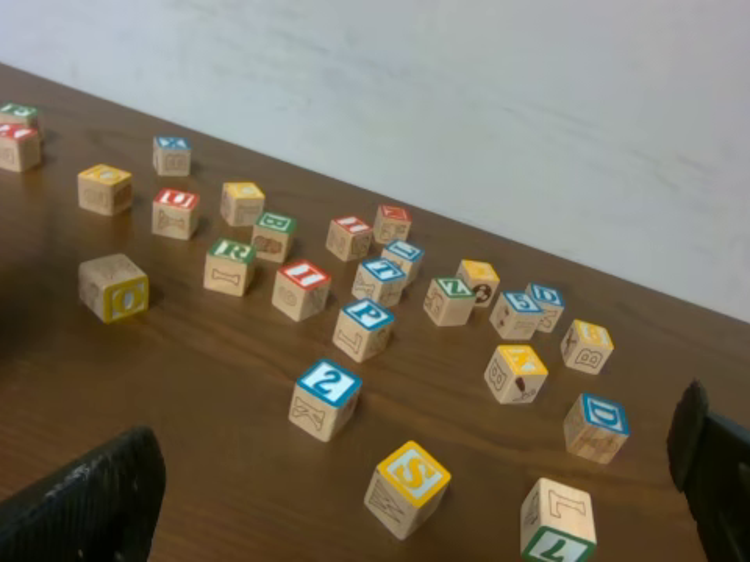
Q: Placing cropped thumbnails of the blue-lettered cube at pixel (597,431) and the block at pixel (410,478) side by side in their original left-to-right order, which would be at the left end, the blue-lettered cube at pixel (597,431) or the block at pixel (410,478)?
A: The block
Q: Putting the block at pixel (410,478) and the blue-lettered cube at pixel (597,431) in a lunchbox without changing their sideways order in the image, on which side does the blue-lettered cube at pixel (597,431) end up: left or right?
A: Right
